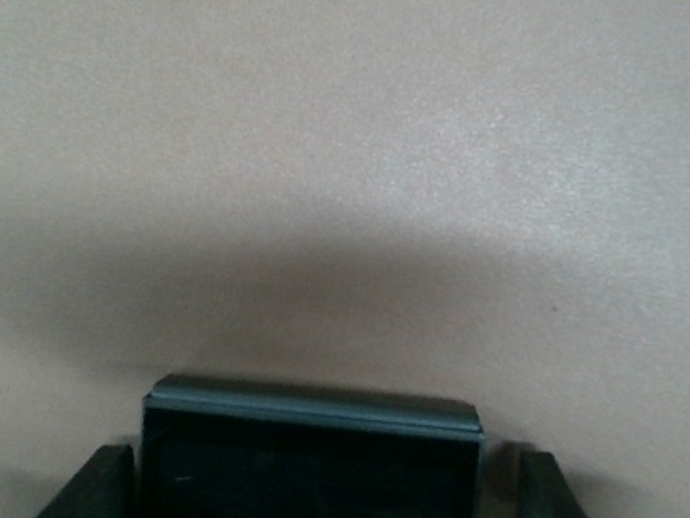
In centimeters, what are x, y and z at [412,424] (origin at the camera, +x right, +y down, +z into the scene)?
(1.4, 3.4, 13.7)

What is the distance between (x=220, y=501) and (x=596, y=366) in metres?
0.088

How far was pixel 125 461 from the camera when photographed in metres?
0.148

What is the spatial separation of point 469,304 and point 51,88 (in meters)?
0.111

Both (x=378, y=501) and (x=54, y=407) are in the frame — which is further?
(x=54, y=407)

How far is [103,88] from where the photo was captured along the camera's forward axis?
0.155m

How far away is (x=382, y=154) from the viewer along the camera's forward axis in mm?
150

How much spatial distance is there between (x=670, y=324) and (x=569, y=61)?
2.54 inches

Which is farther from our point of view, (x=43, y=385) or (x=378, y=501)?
(x=43, y=385)

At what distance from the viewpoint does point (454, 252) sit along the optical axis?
149mm

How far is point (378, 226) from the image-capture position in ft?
0.494

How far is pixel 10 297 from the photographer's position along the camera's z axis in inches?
6.25

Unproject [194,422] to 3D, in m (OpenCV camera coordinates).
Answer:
(-0.031, 0.034, 0.139)

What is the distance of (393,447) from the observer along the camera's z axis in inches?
5.37

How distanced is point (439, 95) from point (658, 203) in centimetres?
5.6

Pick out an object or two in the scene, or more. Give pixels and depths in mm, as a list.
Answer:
- small black flip phone (306, 512): 139 mm

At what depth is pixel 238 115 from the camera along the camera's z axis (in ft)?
0.499
